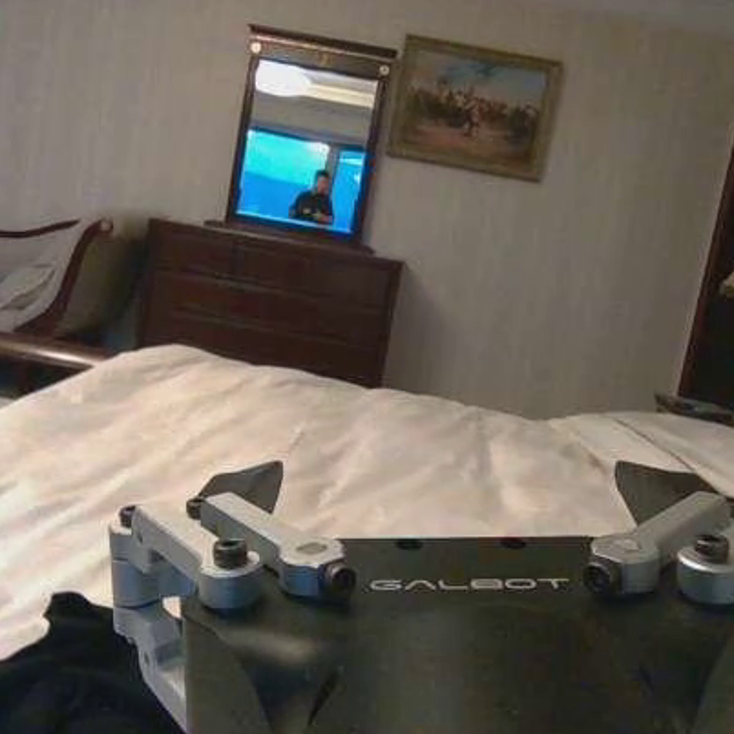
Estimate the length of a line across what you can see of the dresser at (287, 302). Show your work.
Real span ≈ 109.9 cm
Edge pixels: (145, 277), (389, 321)
Apparent span = √((389 - 145)² + (321 - 277)²) = 248 px
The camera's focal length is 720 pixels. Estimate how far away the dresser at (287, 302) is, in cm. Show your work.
Distance = focal length · real span / apparent span = 720 · 109.9 / 248 = 319.1 cm
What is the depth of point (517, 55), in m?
3.58
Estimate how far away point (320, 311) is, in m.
3.21
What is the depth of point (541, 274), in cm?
369.1
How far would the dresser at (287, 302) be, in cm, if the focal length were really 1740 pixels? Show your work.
Distance = focal length · real span / apparent span = 1740 · 109.9 / 248 = 771.1 cm
